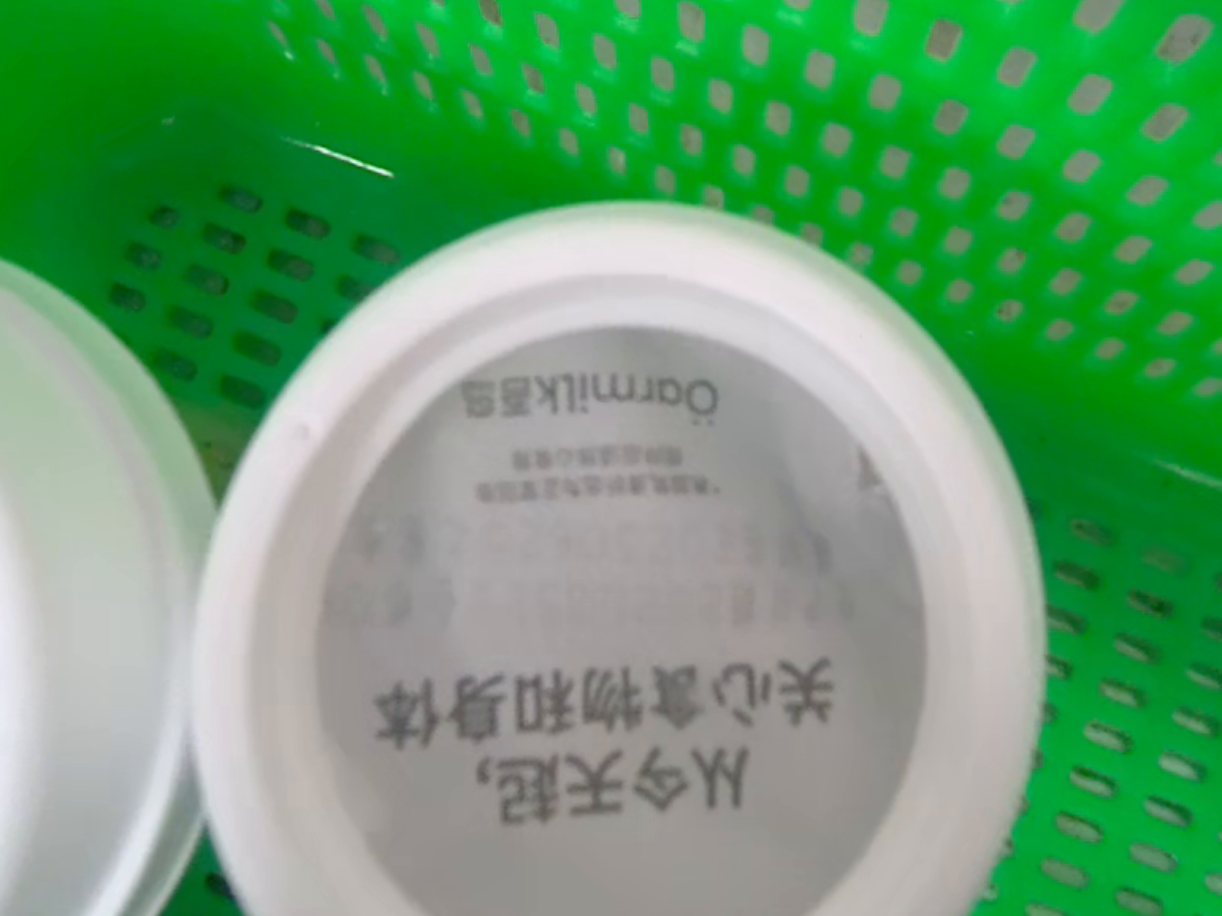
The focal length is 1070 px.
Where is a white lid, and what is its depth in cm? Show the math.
Location: (615, 666)
Edges: (210, 552), (1022, 780)
Size in pixels = √((1022 - 210)² + (780 - 552)²) = 843 px
True size ≈ 6.5 cm
Distance = focal length · true size / size in pixels = 1070 · 6.5 / 843 = 8.3 cm
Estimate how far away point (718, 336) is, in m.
0.085
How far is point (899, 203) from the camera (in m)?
0.127
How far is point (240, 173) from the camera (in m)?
0.163
